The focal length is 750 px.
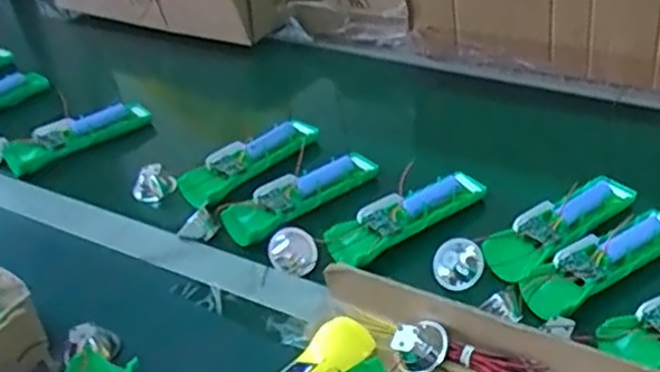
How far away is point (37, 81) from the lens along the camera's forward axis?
3.562 feet

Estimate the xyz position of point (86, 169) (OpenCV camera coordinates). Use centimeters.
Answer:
(-30.3, -1.9, 97.4)

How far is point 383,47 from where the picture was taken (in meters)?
1.051

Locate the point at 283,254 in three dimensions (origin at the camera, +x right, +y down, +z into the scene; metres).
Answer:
(-0.041, 0.063, 0.688)

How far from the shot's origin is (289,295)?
670mm

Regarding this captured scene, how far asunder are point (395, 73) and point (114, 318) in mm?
546

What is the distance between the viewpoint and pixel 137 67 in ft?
4.538

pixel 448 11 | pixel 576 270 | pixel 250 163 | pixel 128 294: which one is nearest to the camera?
pixel 576 270

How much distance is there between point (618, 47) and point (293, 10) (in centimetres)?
46.6

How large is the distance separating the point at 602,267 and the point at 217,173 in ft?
1.333

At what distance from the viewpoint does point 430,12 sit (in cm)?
96.2

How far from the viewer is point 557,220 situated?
2.137 ft

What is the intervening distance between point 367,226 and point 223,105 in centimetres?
59.9

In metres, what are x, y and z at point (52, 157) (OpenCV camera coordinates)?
(-0.327, -0.033, 0.926)

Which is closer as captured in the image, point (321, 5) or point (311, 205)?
point (311, 205)

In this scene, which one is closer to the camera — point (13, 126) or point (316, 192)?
point (316, 192)

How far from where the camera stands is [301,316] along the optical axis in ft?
2.141

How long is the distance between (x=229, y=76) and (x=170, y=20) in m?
0.121

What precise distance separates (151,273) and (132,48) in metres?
0.735

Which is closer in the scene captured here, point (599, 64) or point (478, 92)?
point (599, 64)

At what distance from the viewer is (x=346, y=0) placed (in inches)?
42.02

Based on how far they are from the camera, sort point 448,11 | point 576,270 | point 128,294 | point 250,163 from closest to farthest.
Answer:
point 576,270
point 128,294
point 250,163
point 448,11

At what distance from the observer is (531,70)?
36.55 inches
